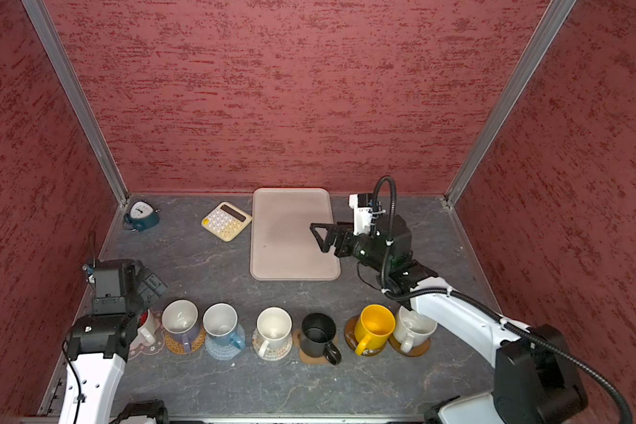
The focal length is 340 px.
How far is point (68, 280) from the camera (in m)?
0.968
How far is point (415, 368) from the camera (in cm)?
86.8
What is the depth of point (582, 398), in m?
0.448
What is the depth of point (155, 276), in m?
0.708
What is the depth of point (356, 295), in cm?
99.1
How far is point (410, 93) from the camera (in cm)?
95.8
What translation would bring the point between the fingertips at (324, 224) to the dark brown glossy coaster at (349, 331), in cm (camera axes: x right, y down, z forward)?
7.7, 28.3, 7.5
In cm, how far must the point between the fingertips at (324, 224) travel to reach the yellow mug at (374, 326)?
30.5
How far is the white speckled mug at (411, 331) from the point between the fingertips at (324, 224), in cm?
32.4
